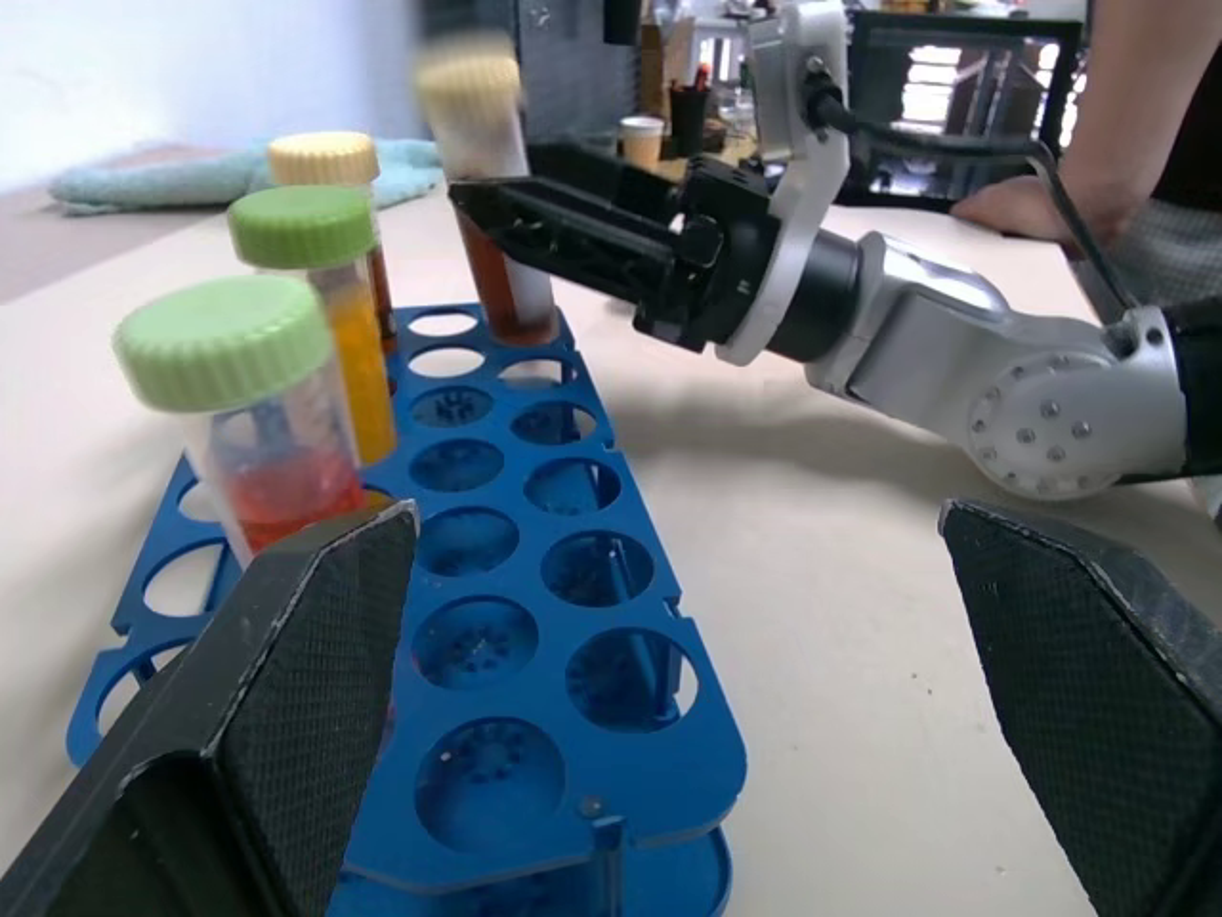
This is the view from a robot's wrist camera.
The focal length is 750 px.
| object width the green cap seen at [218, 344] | 3.6 cm |
